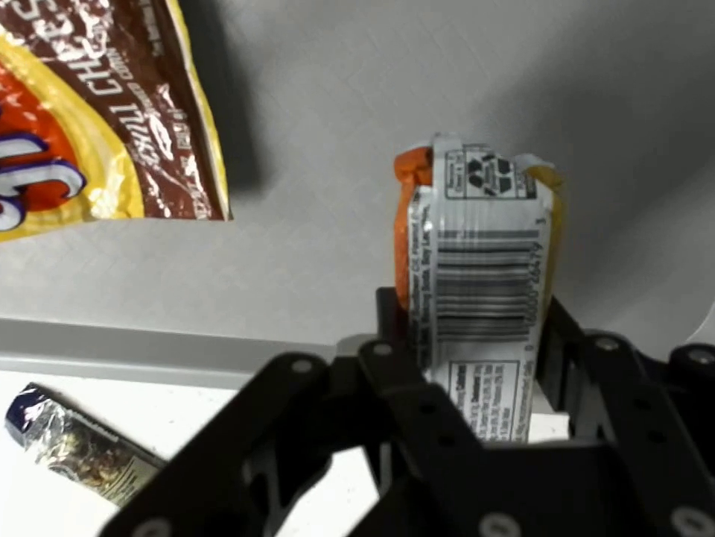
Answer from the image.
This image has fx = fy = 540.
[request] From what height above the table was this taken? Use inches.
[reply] Roughly 8.2 inches.
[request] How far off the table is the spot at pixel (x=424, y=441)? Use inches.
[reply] Roughly 5.8 inches.
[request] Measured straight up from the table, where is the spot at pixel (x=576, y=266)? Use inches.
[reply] Roughly 0.0 inches.
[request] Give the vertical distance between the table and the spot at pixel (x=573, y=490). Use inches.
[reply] Roughly 6.0 inches.
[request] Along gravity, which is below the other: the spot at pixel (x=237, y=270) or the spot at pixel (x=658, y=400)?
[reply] The spot at pixel (x=237, y=270).
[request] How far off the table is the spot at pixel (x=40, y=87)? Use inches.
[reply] Roughly 1.0 inches.
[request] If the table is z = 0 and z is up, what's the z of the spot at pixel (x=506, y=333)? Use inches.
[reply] Roughly 3.7 inches.
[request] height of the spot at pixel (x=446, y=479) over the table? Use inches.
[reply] Roughly 6.2 inches.
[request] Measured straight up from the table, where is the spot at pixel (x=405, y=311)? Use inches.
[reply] Roughly 3.4 inches.
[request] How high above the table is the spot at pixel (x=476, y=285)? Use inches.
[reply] Roughly 3.6 inches.
